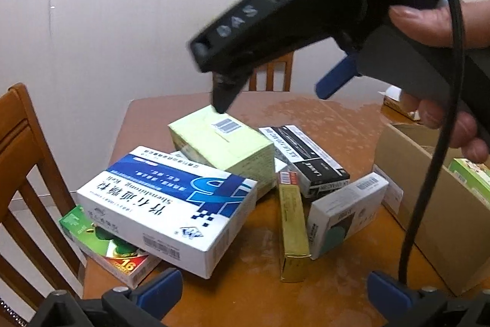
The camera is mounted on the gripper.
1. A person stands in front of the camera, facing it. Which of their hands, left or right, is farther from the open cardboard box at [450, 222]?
right
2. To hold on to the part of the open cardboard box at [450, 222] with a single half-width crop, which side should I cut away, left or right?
left
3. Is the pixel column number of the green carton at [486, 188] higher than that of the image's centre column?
yes
